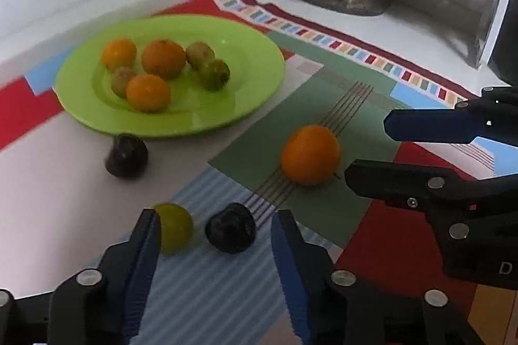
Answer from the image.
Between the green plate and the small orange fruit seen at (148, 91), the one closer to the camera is the small orange fruit.
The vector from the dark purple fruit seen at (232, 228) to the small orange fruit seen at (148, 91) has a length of 5 in.
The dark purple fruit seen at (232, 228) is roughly 1 in across.
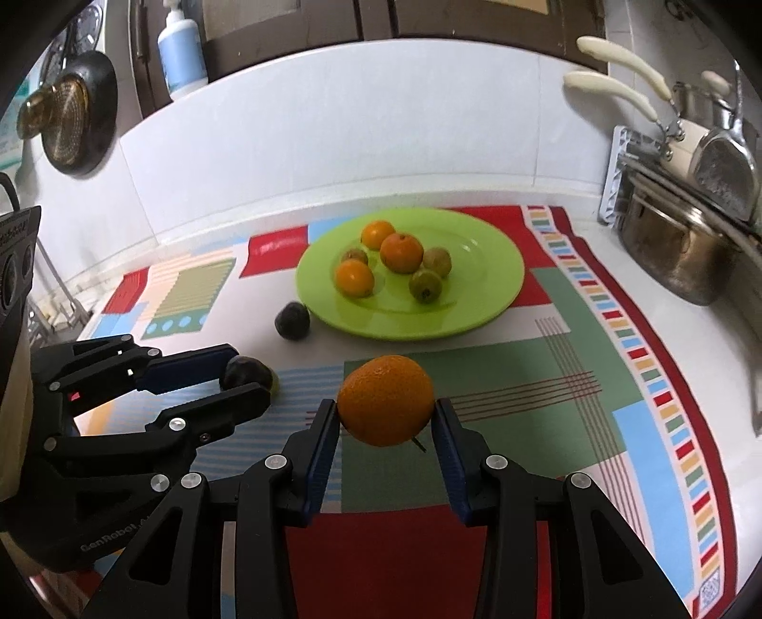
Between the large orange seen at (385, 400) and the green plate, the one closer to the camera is the large orange.
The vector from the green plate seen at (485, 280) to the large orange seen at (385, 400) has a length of 7 in.
